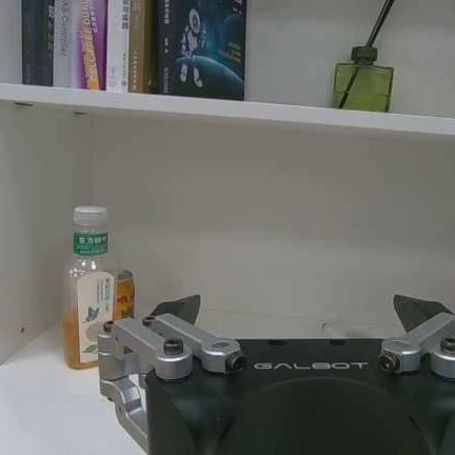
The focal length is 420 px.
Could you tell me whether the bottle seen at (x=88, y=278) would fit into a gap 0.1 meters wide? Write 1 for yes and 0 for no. 1
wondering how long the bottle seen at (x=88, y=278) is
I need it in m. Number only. 0.203
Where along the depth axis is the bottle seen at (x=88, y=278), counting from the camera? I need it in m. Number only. 0.505
